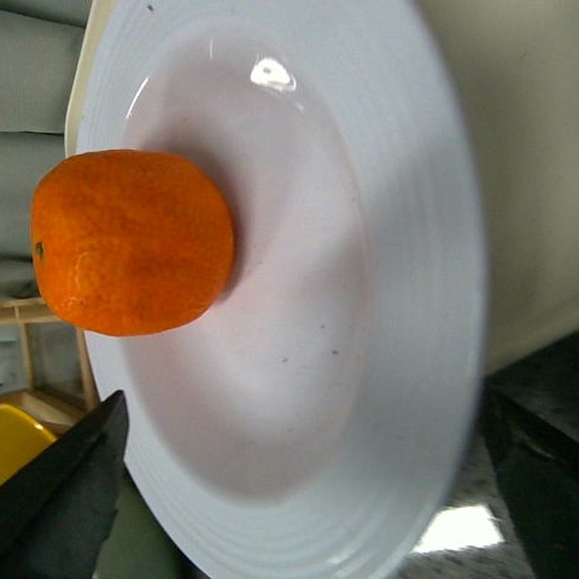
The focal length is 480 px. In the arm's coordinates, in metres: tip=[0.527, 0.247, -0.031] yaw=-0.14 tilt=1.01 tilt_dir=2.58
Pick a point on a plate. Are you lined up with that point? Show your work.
Plate: pixel (302, 416)
Spot straight below the gripper: (374, 381)
Offset right in the picture ≈ -0.043 m
Offset up in the picture ≈ -0.028 m
Picture right, in the arm's axes = (cos(yaw), sin(yaw)) = (cos(-0.14), sin(-0.14)) = (0.990, -0.140)
Picture up, in the arm's axes = (-sin(yaw), cos(yaw)) = (0.140, 0.990)
Move = offset right × picture right + offset up × picture up = -0.043 × (0.990, -0.140) + (-0.028) × (0.140, 0.990) = (-0.046, -0.022) m
Goal = tip + move = (0.527, 0.247) + (-0.046, -0.022) = (0.481, 0.225) m
Length of the move = √((-0.046)² + (-0.022)²) = 0.051 m
Lined up (within 0.02 m)? 0.051 ≥ 0.02, so no
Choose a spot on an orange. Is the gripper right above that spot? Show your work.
Orange: pixel (133, 234)
Spot straight below the gripper: (374, 381)
Offset right in the picture ≈ -0.074 m
Offset up in the picture ≈ 0.032 m
Picture right, in the arm's axes = (cos(yaw), sin(yaw)) = (cos(-0.14), sin(-0.14)) = (0.990, -0.140)
Picture up, in the arm's axes = (-sin(yaw), cos(yaw)) = (0.140, 0.990)
Move = offset right × picture right + offset up × picture up = -0.074 × (0.990, -0.140) + 0.032 × (0.140, 0.990) = (-0.069, 0.042) m
Goal = tip + move = (0.527, 0.247) + (-0.069, 0.042) = (0.458, 0.289) m
Length of the move = √((-0.069)² + 0.042²) = 0.081 m
Lined up (within 0.02 m)? 0.081 ≥ 0.02, so no
